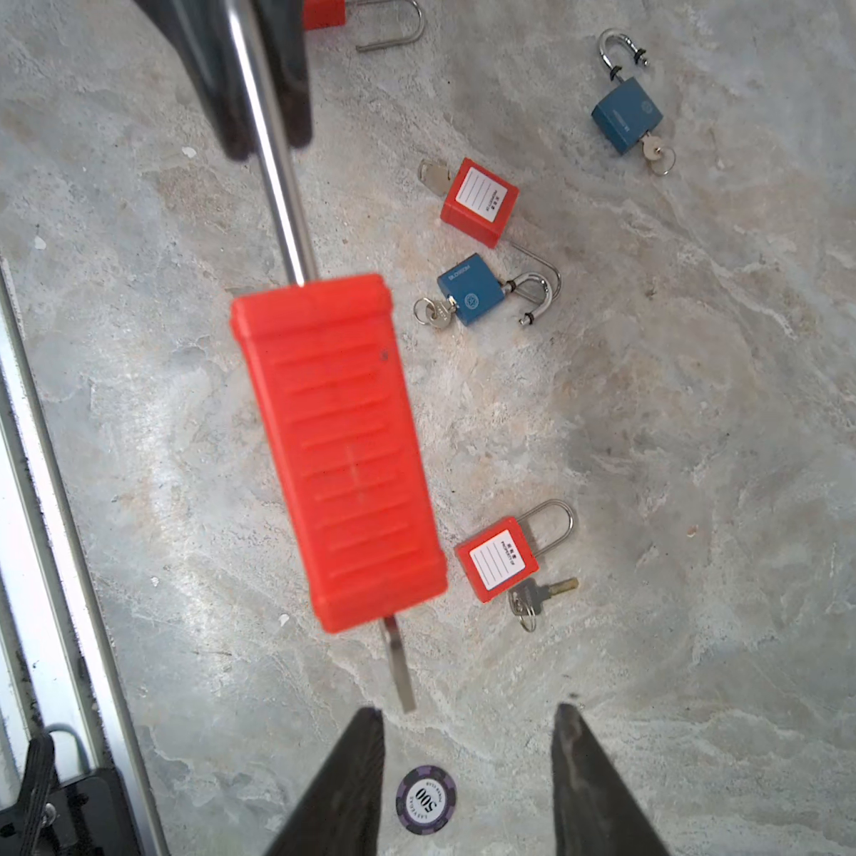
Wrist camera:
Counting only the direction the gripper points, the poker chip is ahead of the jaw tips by 131 mm.
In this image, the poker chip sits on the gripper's left.
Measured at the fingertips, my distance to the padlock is 61 mm.
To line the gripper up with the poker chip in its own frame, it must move 247 mm down.
